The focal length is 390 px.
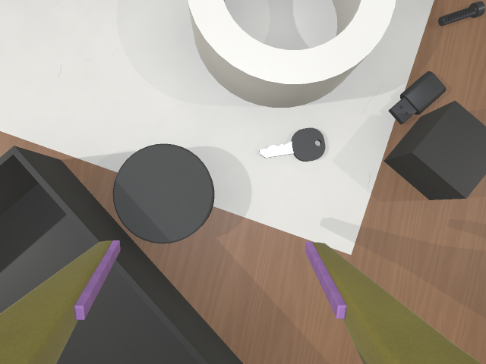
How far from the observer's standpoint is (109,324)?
0.771 ft

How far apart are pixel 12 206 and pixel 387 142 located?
236mm

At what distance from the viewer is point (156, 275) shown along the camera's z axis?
8.87 inches

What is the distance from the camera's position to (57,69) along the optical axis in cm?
24.7

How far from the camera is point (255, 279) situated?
0.801 ft

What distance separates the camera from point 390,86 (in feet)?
0.842

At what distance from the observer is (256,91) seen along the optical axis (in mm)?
225

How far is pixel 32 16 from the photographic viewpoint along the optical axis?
24.8cm

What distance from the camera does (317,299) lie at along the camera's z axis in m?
0.245

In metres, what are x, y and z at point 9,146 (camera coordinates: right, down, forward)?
(-0.145, -0.022, 0.242)

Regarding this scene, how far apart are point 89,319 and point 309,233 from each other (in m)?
0.142

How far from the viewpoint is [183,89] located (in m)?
0.250

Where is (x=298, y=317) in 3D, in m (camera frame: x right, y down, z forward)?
(0.034, 0.084, 0.244)

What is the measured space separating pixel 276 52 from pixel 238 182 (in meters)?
0.082

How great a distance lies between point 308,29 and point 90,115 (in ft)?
0.489

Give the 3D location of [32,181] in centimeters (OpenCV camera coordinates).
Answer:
(-12.3, -0.1, 23.0)

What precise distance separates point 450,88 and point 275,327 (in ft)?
0.625
